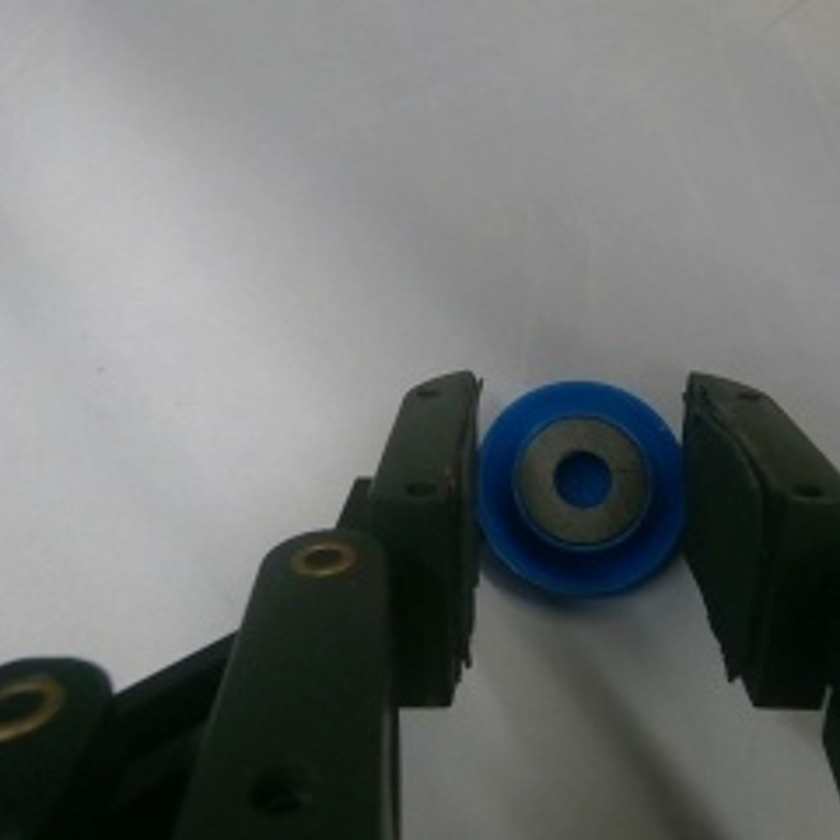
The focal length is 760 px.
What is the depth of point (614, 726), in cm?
9.7
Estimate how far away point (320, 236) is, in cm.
13.5
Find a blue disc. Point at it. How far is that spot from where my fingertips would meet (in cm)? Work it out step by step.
Where the fingertips would meet: pixel (580, 464), depth ~ 11.2 cm
Blue disc: pixel (579, 449), depth ~ 9.2 cm
Forward = object depth - fingertip depth = 9.2 - 11.2 = -2.0 cm
Right of the fingertips ~ -0.2 cm
Down from the fingertips ~ -0.3 cm
Straight-line distance = sqrt(forward**2 + right**2 + down**2) = sqrt((-2.0)**2 + (-0.2)**2 + (-0.3)**2) = 2.0 cm
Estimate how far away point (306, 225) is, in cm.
13.6
